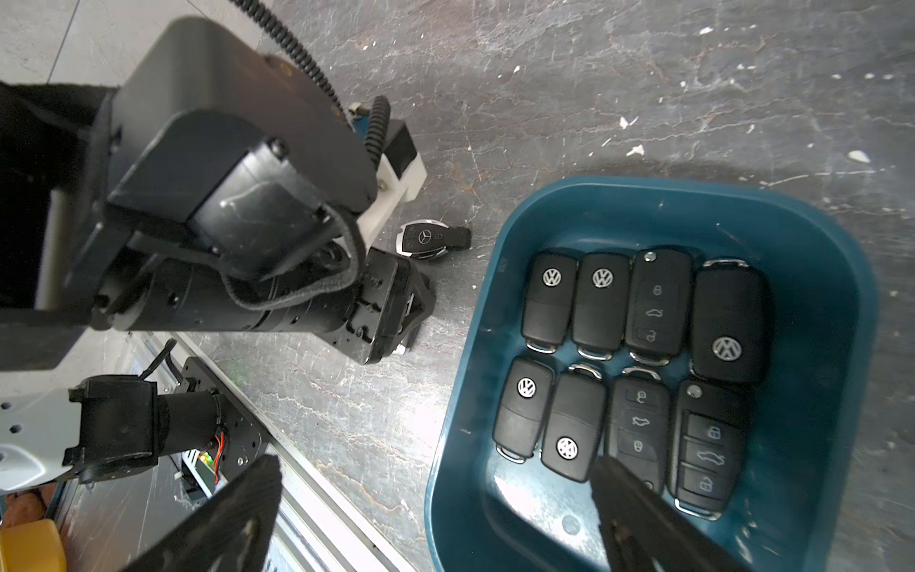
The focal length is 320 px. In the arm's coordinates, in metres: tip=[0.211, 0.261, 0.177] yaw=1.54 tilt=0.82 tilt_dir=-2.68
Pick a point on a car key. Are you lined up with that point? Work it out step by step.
Car key: pixel (573, 430)
Going straight down, the gripper lands at: (538, 413)
Gap right in the image ≈ 0.022 m
Gap up in the image ≈ -0.007 m
Image right, in the arm's axes = (cos(yaw), sin(yaw)) = (cos(1.54), sin(1.54)) = (0.031, 1.000)
Image up, in the arm's axes = (-sin(yaw), cos(yaw)) = (-1.000, 0.031)
Move = gap right × image right + gap up × image up = 0.022 × (0.031, 1.000) + (-0.007) × (-1.000, 0.031) = (0.008, 0.022) m
Target = tip + move = (0.211, 0.261) + (0.008, 0.022) = (0.219, 0.283) m
Distance to move = √(0.008² + 0.022²) = 0.023 m
Lined up (within 0.02 m)? 0.023 ≥ 0.02, so no
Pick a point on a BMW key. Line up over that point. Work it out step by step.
BMW key: pixel (551, 279)
Going straight down, the gripper lands at: (538, 413)
Gap right in the image ≈ 0.015 m
Gap up in the image ≈ 0.089 m
Image right, in the arm's axes = (cos(yaw), sin(yaw)) = (cos(1.54), sin(1.54)) = (0.031, 1.000)
Image up, in the arm's axes = (-sin(yaw), cos(yaw)) = (-1.000, 0.031)
Move = gap right × image right + gap up × image up = 0.015 × (0.031, 1.000) + 0.089 × (-1.000, 0.031) = (-0.089, 0.018) m
Target = tip + move = (0.211, 0.261) + (-0.089, 0.018) = (0.122, 0.279) m
Distance to move = √((-0.089)² + 0.018²) = 0.091 m
Lined up already (within 0.02 m)? 0.091 ≥ 0.02, so no
